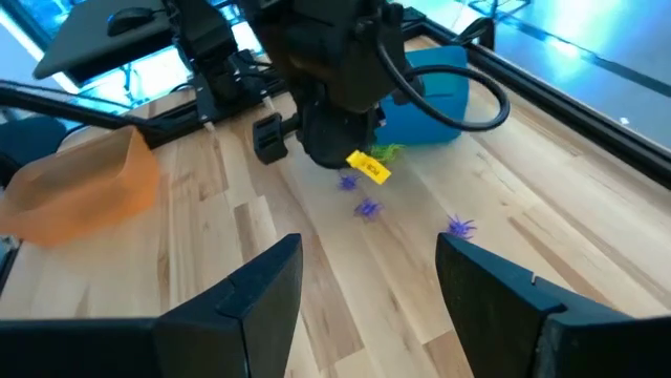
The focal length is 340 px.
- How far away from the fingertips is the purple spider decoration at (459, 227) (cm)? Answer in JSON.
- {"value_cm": 26.0}
